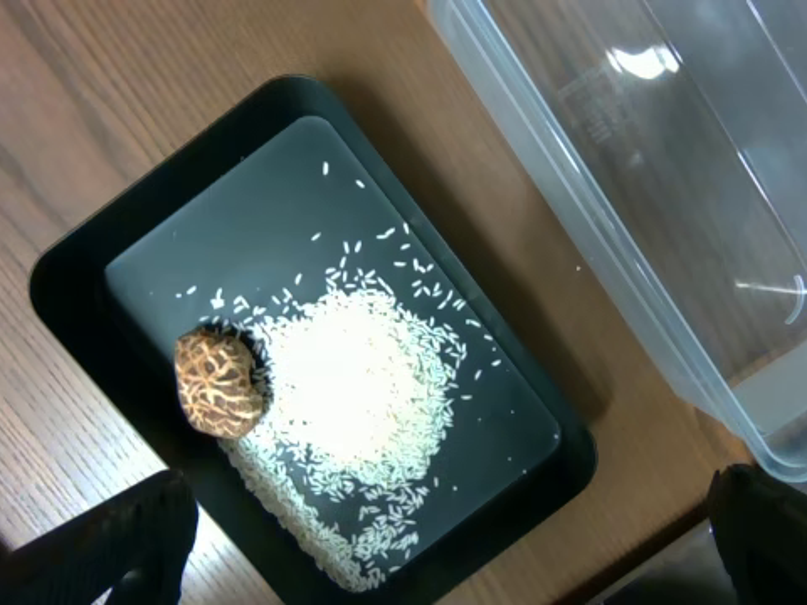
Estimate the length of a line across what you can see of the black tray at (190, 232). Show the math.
Real size ~ 28.5 cm
Edge pixels: (158, 168), (469, 573)
Size in pixels = sqrt((469 - 158)**2 + (573 - 168)**2) = 511 px
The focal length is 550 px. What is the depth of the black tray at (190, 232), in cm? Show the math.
Distance from the camera = focal length * real size / size in pixels = 550 * 28.5 / 511 = 30.7 cm
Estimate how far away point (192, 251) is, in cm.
31.3
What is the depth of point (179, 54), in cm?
30.7
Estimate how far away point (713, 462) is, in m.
0.346
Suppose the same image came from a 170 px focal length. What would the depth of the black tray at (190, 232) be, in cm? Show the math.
Distance from the camera = focal length * real size / size in pixels = 170 * 28.5 / 511 = 9.5 cm
